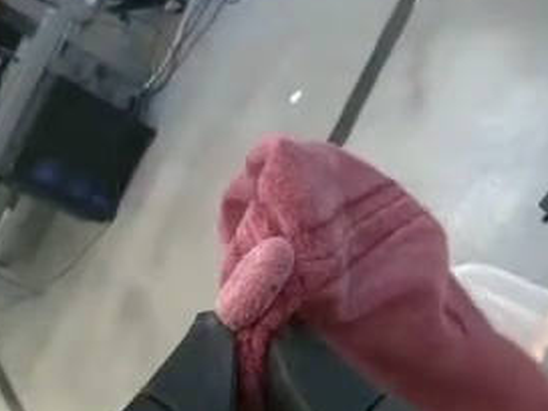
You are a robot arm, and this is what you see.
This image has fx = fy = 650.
<question>Can you tell how much farther the camera is from the point at [542, 246] than from the point at [335, 307]? Roughly is fine.</question>
<answer>That's about 1.3 m.</answer>
<question>From where this photo was taken, how far away is the point at [125, 142]? Roughly is fine.</question>
<answer>It's 2.8 m away.</answer>
<question>Report the depth value at the point at [39, 97]. Roughly is fine.</question>
<answer>About 2.6 m.</answer>
<question>From where this photo was taken, how far away is the point at [484, 188]? Roughly is fine.</question>
<answer>Roughly 1.6 m from the viewpoint.</answer>
<question>How far is the point at [540, 65] from me, looking through this camera? Roughly is fine.</question>
<answer>The depth is 1.6 m.</answer>
<question>Estimate the real-world distance between the point at [484, 188] and the point at [540, 65]. Roughly is fine.</question>
<answer>~0.3 m</answer>
<question>Camera distance of the point at [79, 83]? Roughly is fine.</question>
<answer>Looks like 2.7 m.</answer>
